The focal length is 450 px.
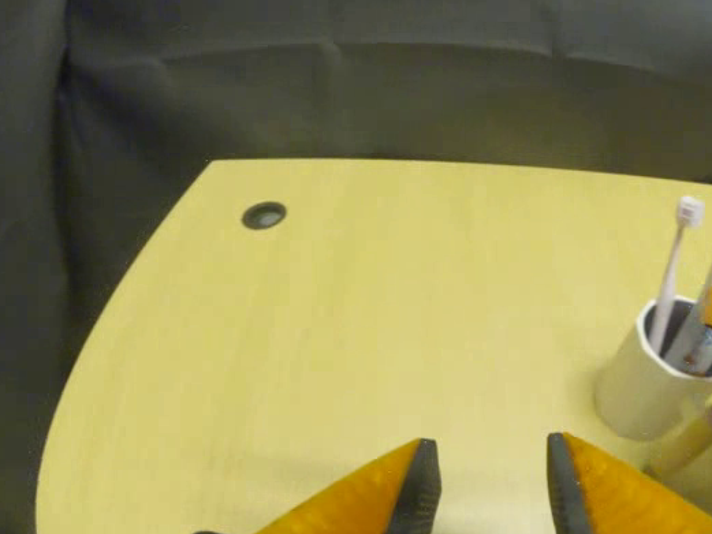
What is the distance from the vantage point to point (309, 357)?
405 millimetres

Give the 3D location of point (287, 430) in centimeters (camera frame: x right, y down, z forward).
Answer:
(-6.6, 15.4, 34.6)

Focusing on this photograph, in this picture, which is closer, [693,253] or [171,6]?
[693,253]

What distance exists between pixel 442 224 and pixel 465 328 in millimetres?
193

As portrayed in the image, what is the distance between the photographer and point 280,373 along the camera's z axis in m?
0.393

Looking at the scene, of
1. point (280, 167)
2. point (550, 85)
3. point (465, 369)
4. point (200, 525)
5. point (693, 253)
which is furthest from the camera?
point (280, 167)

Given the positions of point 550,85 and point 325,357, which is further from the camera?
point 550,85

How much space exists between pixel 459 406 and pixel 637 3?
0.658 meters

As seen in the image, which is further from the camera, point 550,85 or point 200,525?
point 550,85

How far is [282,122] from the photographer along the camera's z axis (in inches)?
29.37

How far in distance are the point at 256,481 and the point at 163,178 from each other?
0.817 metres

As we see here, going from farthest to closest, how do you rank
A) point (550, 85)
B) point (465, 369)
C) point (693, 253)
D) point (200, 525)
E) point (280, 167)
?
point (280, 167) → point (550, 85) → point (693, 253) → point (465, 369) → point (200, 525)

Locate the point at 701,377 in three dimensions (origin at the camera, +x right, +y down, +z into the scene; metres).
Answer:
(0.222, 0.089, 0.214)

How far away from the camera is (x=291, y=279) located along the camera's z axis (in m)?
0.493

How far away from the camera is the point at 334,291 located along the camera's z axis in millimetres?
472

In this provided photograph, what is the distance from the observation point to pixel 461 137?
672 millimetres

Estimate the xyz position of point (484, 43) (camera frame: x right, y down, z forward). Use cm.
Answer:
(16.9, -38.4, 55.7)

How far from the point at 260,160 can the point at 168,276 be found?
12.80 inches

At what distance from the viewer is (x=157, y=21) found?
0.661 meters

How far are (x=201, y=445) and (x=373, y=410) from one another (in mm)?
160

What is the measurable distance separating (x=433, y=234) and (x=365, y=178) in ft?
0.609

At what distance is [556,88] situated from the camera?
56.6 cm

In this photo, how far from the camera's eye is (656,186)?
59.4 cm
